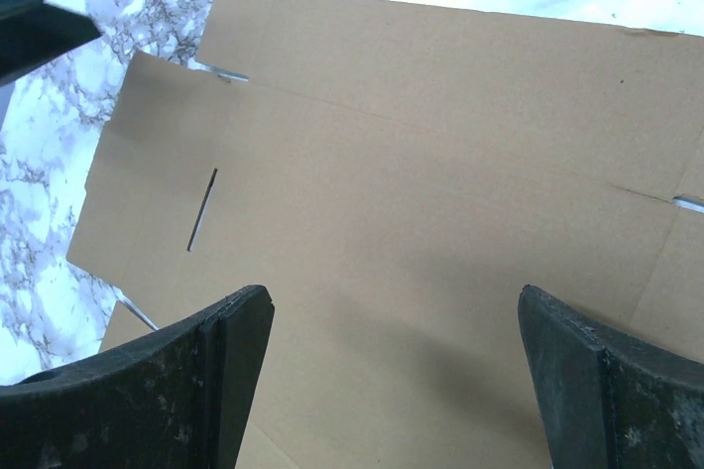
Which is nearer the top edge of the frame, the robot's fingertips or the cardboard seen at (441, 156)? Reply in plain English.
The cardboard seen at (441, 156) is nearer the top of the frame than the robot's fingertips.

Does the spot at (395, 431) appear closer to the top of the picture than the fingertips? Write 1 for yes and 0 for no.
0.

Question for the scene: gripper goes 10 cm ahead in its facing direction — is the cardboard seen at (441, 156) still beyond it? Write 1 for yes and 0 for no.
0

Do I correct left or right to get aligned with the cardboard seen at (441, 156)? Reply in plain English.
That's right.

